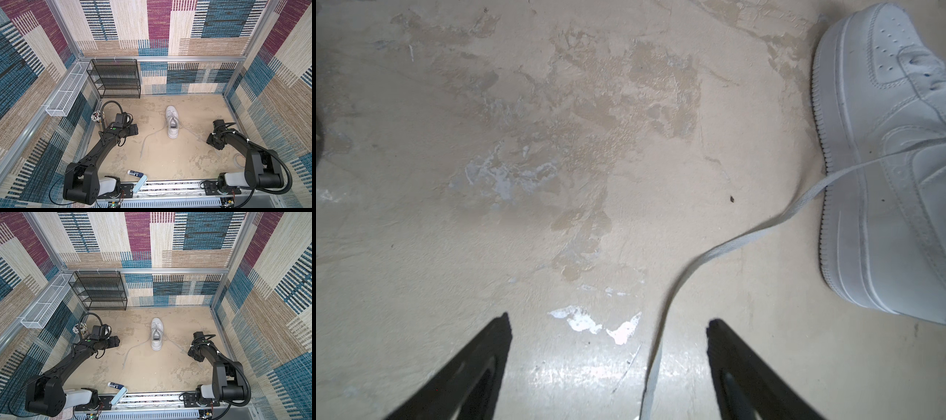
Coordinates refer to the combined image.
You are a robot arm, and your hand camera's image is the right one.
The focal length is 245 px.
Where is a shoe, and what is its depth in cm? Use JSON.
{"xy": [897, 164], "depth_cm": 20.1}
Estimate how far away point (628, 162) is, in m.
0.21
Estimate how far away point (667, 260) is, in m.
0.21
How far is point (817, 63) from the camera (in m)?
0.26
